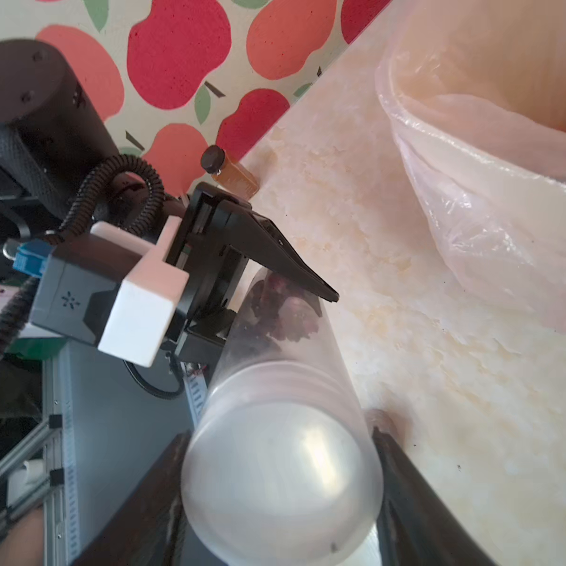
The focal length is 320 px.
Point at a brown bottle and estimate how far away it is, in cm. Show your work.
Location: (227, 171)
Opposite edges: (204, 152), (254, 194)
Span in pixels = √((254 − 204)² + (194 − 152)²) = 65 px
Actual span ≈ 11.1 cm
Distance = focal length × actual span ÷ span in pixels = 320 × 11.1 ÷ 65 = 54.6 cm
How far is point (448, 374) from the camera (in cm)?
35.1
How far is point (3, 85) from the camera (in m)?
0.133
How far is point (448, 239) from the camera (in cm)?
17.0
